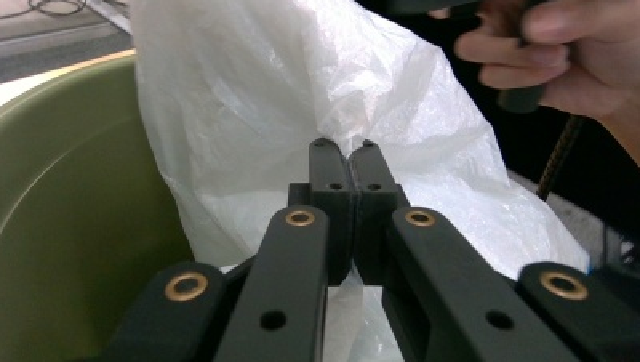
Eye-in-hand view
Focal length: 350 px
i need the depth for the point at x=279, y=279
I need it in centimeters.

About 6.0 centimeters

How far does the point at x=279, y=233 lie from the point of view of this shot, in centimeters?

About 7.2 centimeters

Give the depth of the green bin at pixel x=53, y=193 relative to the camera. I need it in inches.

About 6.3 inches

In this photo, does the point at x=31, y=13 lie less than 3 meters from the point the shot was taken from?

Yes

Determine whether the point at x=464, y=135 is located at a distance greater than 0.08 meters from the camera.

Yes

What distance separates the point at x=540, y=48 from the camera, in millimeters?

About 177 millimeters

